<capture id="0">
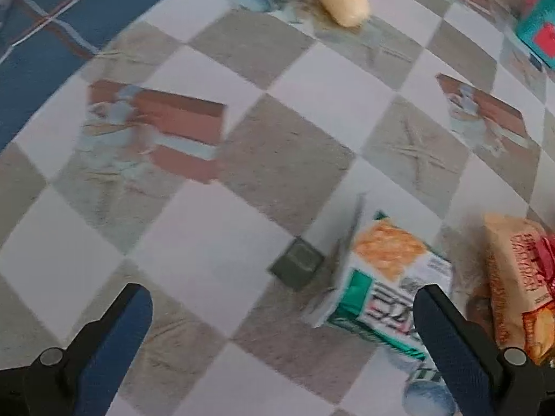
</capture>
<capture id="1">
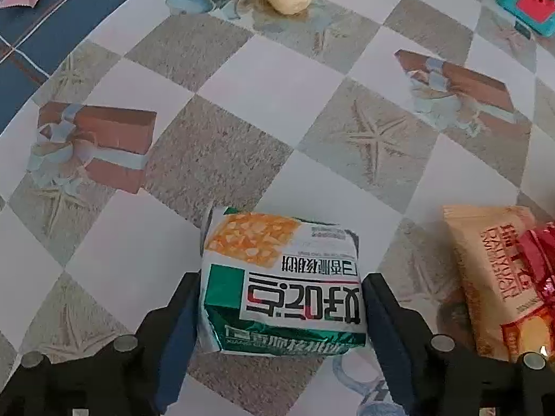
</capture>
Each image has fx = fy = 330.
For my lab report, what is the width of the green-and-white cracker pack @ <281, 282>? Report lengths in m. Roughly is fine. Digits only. 0.06
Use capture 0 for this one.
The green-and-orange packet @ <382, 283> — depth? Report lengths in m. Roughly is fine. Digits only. 0.14
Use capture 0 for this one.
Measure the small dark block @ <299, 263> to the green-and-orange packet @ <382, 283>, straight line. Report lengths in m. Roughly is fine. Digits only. 0.04
